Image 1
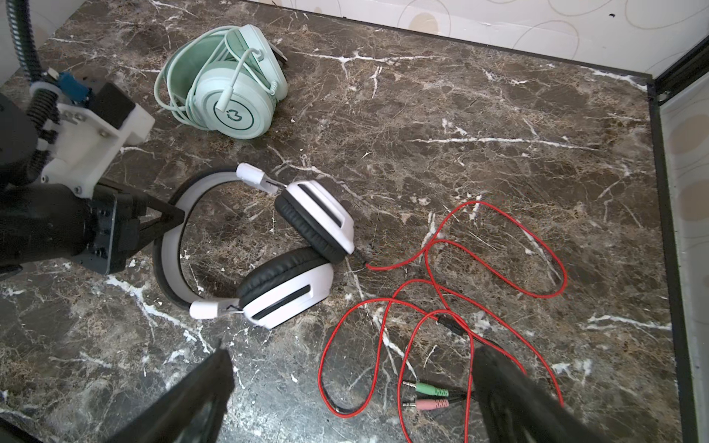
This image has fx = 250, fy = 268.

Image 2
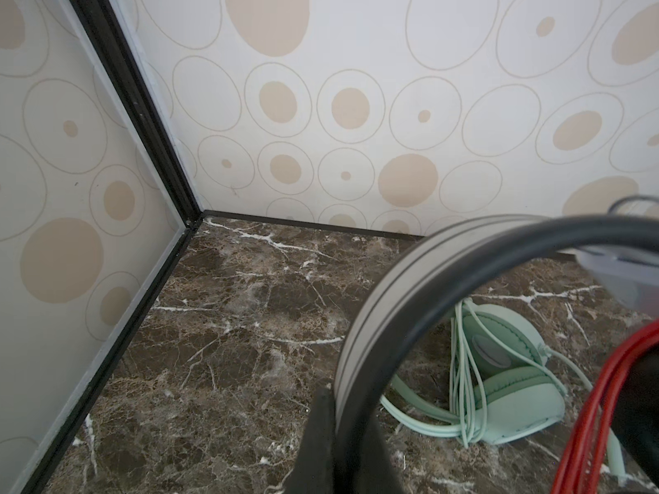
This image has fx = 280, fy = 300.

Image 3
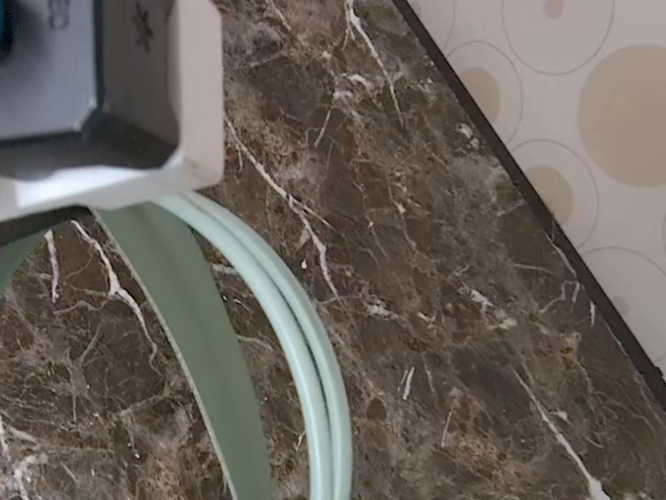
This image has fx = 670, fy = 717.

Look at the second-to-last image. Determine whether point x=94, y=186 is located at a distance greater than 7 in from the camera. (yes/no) yes
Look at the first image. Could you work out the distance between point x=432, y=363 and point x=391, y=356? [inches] 1.8
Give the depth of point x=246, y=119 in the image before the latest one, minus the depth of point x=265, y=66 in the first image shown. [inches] 4.4
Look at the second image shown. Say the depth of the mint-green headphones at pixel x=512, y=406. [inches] 10.8
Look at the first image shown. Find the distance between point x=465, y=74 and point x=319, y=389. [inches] 19.4
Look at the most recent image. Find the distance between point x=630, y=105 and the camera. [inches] 23.3
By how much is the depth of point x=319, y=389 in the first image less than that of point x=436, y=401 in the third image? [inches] 10.3
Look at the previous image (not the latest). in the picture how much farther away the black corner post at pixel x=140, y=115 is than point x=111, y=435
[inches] 3.9
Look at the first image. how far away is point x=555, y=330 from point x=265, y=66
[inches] 18.8
